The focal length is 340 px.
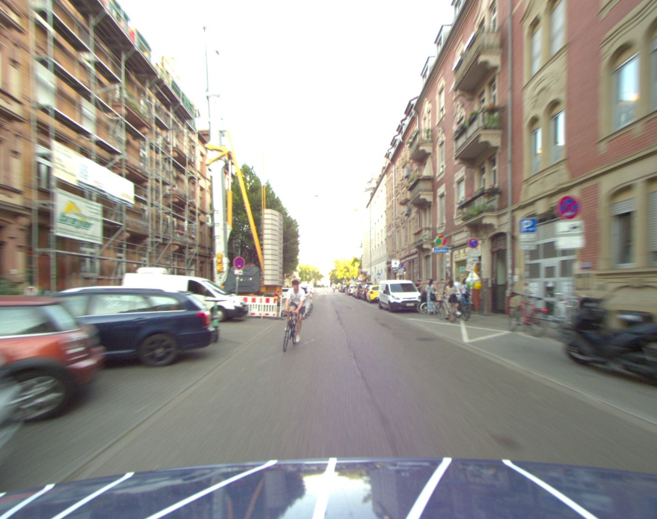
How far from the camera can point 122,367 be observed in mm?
6009

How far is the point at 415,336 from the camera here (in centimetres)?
1046

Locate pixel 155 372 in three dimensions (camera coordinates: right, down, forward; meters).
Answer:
(-3.21, 2.11, 6.18)

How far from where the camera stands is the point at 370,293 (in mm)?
27847

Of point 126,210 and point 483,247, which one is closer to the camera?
point 483,247

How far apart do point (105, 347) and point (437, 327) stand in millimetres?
10233

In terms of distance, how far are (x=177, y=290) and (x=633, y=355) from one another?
14.1 meters

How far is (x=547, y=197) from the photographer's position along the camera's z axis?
11.5 m

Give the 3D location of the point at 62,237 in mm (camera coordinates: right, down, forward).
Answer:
(-11478, -888, 14939)

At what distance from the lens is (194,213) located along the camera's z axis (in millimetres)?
32157

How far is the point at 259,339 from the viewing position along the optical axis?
10604 mm

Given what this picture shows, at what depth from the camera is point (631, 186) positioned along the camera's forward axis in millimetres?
8432

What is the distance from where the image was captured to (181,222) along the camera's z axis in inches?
1154

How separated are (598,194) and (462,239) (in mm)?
9354

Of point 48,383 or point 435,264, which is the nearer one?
point 48,383

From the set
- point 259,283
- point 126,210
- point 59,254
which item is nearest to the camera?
point 59,254

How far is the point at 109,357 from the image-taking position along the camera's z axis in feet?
19.3

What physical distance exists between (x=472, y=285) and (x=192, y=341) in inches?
510

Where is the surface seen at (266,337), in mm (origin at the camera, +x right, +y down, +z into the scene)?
(-2040, 2622, 11146)

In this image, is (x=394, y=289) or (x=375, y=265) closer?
(x=394, y=289)

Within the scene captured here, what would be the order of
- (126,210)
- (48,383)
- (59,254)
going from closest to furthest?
(48,383)
(59,254)
(126,210)

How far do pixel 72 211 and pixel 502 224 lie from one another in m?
19.0

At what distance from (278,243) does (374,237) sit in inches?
1466
